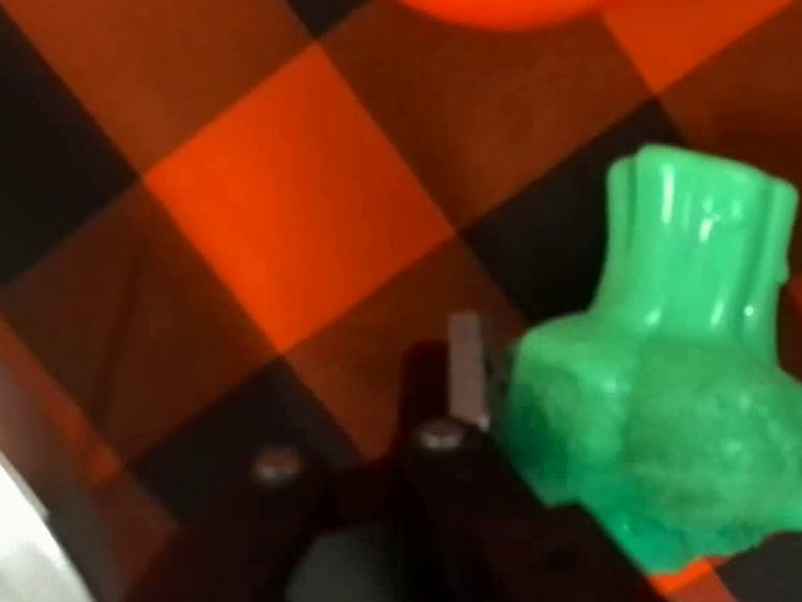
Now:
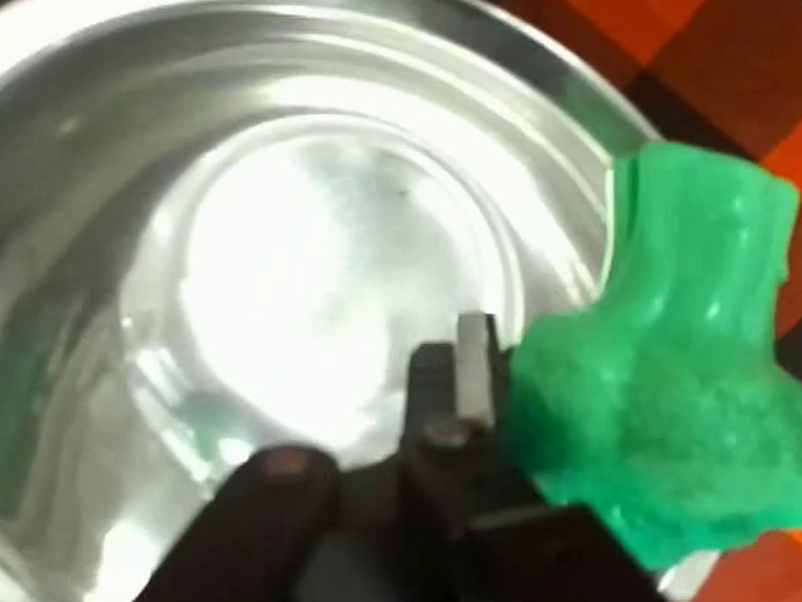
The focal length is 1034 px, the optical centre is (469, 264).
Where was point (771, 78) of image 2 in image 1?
hidden
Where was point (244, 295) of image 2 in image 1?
out of view
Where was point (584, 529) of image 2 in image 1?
on the gripper
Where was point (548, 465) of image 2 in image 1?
moved
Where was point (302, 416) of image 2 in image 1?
out of view
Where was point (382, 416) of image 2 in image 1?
out of view
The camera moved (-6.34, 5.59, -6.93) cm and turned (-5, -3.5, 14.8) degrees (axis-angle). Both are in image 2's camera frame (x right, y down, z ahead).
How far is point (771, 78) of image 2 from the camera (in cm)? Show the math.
Same point in image 1: hidden, so can't triangulate
Depth by eye ≈ 25.6 cm
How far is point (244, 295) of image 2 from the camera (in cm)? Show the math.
Same point in image 1: out of view, so can't triangulate
Depth by eye ≈ 27.6 cm
